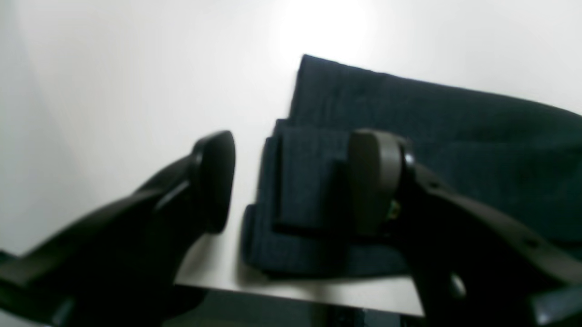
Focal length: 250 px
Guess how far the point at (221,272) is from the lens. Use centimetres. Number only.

15.2

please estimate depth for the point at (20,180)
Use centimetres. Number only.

14.6

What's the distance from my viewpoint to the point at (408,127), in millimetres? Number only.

153

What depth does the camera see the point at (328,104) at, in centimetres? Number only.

14.6

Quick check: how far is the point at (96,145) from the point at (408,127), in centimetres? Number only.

19.1

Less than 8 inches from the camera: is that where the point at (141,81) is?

yes

